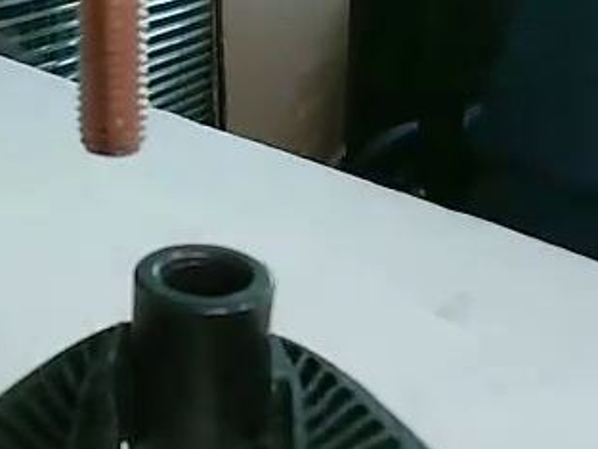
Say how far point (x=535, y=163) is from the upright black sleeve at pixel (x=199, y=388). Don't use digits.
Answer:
fifty-one centimetres
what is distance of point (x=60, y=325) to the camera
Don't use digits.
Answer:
thirty-six centimetres
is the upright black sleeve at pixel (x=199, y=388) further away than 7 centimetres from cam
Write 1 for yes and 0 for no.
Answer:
1
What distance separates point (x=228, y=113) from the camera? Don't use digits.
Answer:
one hundred sixty-three centimetres
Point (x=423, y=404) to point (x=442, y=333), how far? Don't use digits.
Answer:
six centimetres
